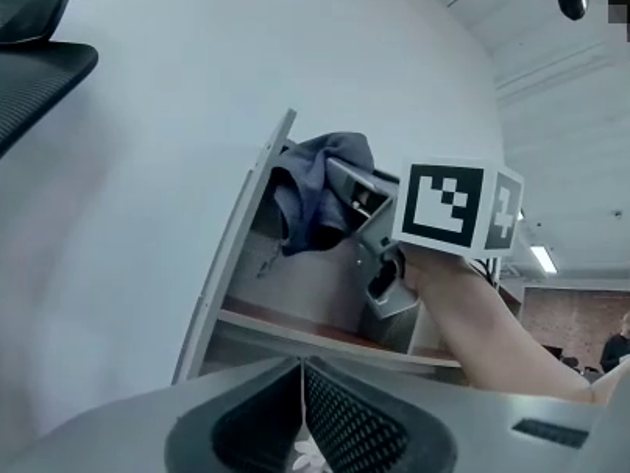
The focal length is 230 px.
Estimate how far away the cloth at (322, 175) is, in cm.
28.2
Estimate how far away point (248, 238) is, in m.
0.382
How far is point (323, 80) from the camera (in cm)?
46.5
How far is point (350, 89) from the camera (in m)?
0.495
